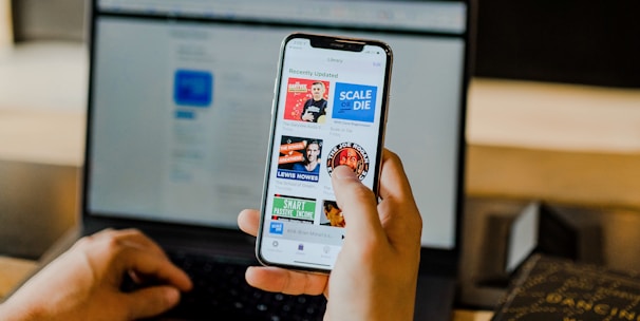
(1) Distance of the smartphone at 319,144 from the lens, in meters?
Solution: 0.691 meters
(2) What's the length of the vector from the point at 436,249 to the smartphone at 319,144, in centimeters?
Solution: 25.4 centimeters
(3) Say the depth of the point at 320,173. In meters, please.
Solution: 0.690 meters
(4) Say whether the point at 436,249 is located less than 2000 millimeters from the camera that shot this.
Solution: Yes
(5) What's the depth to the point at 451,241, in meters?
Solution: 0.912 meters
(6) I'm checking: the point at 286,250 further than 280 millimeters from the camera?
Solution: Yes
